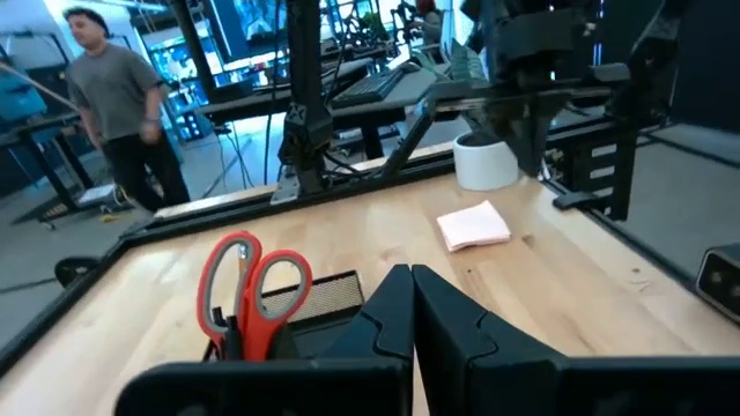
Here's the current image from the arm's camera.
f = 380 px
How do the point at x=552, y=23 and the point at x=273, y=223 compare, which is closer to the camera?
point at x=552, y=23
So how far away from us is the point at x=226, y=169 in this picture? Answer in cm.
390.0
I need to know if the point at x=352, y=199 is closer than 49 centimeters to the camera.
No.
